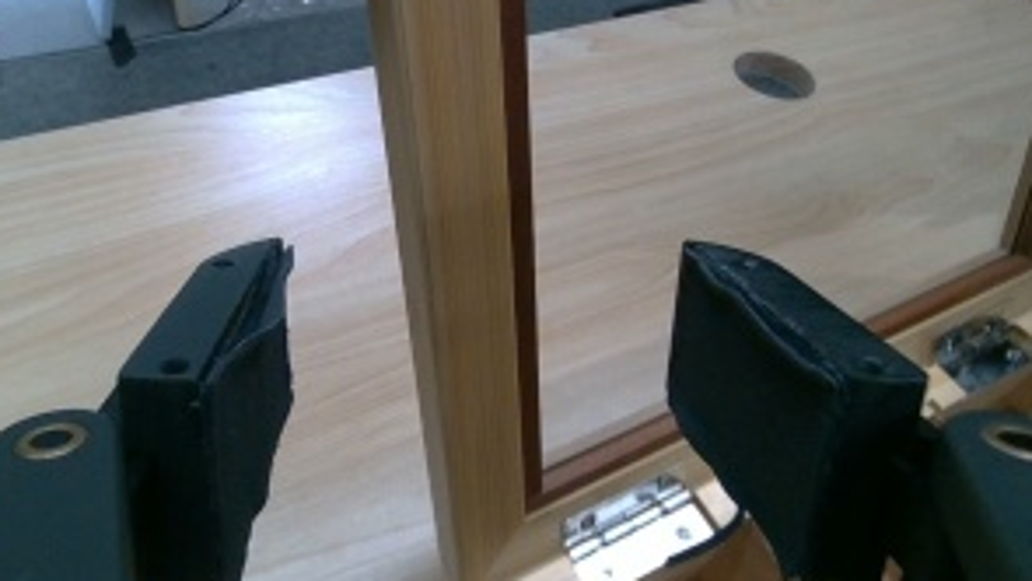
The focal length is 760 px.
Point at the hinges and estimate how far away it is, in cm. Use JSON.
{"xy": [627, 523], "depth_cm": 19.1}
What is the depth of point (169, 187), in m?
0.365
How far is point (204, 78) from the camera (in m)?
1.512
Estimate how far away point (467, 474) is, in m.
0.163
